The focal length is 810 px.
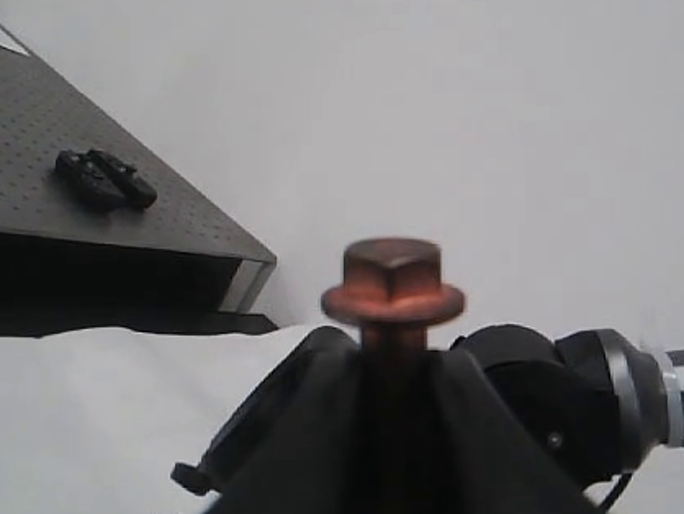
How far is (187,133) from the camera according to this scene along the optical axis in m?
1.141

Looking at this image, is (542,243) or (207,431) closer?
(207,431)

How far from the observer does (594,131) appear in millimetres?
818

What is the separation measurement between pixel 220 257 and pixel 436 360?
0.841m

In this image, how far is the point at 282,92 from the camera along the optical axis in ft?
3.430

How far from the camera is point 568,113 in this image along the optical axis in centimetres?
83.3

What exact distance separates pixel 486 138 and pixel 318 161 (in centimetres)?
22.9

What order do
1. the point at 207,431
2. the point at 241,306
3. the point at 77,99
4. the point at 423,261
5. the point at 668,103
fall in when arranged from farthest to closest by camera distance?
the point at 77,99 → the point at 241,306 → the point at 668,103 → the point at 207,431 → the point at 423,261

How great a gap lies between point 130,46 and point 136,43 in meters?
0.014

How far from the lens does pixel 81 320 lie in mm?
767

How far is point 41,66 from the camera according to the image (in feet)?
4.209

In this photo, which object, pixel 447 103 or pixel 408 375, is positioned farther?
pixel 447 103

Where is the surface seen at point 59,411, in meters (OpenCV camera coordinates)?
(-0.204, 0.111, 0.613)

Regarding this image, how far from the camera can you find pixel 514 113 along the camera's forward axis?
0.866 metres

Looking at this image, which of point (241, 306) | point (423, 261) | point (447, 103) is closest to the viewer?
point (423, 261)

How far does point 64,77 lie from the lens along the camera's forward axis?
1.294m

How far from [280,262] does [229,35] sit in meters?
0.327

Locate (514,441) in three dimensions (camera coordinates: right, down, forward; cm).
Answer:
(1.9, 2.0, 9.0)

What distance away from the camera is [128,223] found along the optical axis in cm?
85.9

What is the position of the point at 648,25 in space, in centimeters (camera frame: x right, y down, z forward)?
(31.0, -23.4, 79.1)

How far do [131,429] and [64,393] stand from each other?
0.187 ft

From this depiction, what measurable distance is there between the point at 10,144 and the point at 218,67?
1.071 ft

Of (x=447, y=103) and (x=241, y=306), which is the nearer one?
(x=447, y=103)
